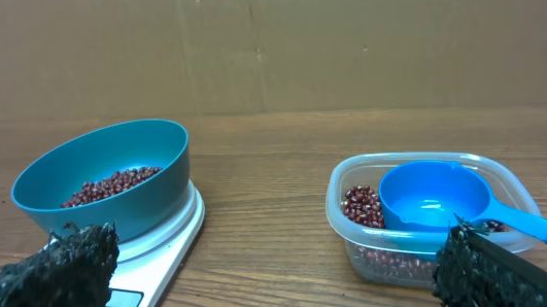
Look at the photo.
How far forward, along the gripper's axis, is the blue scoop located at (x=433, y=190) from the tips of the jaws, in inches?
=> 7.5
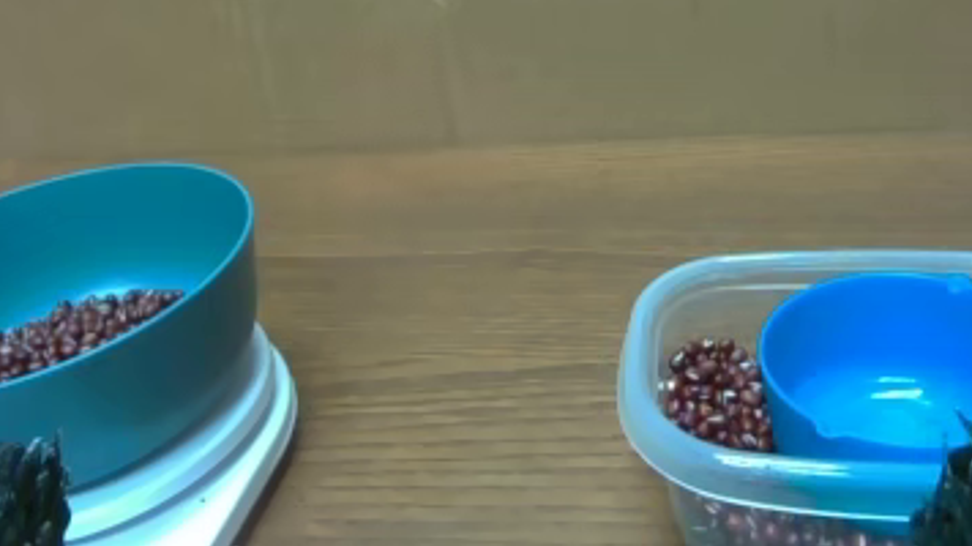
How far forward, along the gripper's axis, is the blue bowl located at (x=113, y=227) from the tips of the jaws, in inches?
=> 11.7
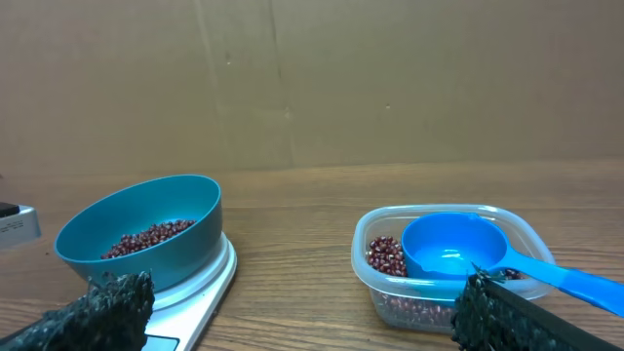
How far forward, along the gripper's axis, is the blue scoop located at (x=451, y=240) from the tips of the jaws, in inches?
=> 7.5
